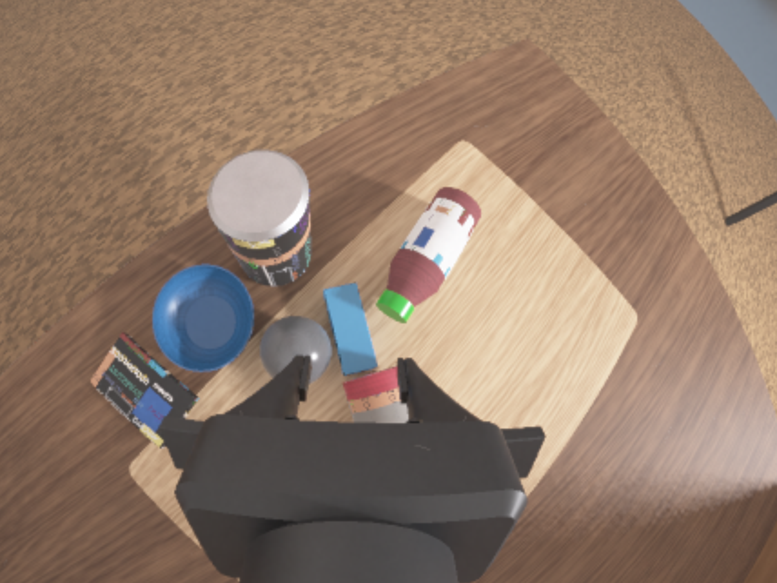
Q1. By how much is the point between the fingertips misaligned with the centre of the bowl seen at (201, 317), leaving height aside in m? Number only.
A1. 0.119

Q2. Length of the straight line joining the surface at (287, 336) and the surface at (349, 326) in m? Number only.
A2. 0.062

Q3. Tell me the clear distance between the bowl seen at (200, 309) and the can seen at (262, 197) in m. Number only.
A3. 0.009

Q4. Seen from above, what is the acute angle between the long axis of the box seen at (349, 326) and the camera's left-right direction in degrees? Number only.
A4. 75

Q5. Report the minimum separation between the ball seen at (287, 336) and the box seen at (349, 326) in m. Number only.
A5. 0.007

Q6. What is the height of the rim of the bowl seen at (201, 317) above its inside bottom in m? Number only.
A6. 0.028

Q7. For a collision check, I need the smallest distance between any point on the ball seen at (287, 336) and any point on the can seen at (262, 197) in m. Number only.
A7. 0.033

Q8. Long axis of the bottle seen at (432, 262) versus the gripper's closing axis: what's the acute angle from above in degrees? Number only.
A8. 58

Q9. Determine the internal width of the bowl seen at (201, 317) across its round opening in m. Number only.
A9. 0.086

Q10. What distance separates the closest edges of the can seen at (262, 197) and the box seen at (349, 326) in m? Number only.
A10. 0.025

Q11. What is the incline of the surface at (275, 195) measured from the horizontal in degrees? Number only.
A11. 0

